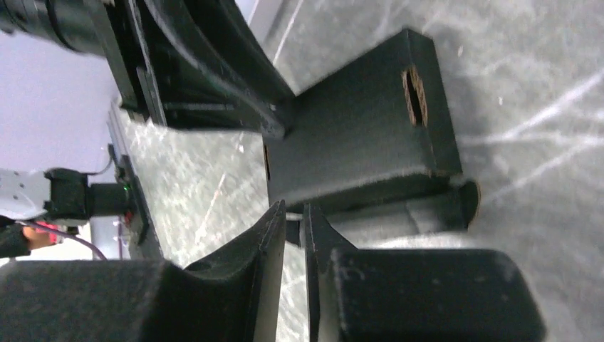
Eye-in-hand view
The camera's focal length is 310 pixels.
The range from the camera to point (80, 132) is 74.4 centimeters.
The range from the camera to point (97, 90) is 69.9 centimeters.
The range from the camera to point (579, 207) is 12.6 centimeters.
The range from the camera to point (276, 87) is 22.1 centimeters.
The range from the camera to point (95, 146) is 78.6 centimeters.
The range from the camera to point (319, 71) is 23.8 centimeters.
